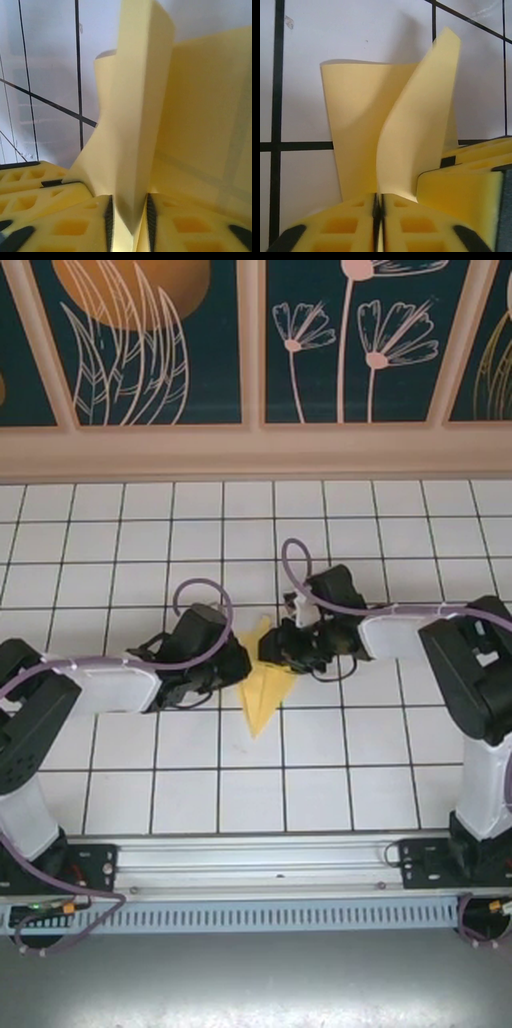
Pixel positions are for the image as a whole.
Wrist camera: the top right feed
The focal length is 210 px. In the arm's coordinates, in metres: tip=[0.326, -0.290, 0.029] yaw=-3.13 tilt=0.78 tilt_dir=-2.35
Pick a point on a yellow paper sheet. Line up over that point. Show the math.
Yellow paper sheet: at (362, 105)
Going straight down, the gripper lands at: (358, 194)
Offset right in the picture ≈ 0.003 m
Offset up in the picture ≈ 0.047 m
Picture right, in the arm's axes = (cos(yaw), sin(yaw)) = (cos(-3.13), sin(-3.13)) = (-1.000, -0.012)
Picture up, in the arm's axes = (-sin(yaw), cos(yaw)) = (0.012, -1.000)
Move = offset right × picture right + offset up × picture up = 0.003 × (-1.000, -0.012) + 0.047 × (0.012, -1.000) = (-0.002, -0.047) m
New position = tip + move = (0.326, -0.290) + (-0.002, -0.047) = (0.324, -0.337) m
Length of the move = √((-0.002)² + (-0.047)²) = 0.047 m
Lined up to begin with (within 0.02 m)? 0.047 ≥ 0.02, so no
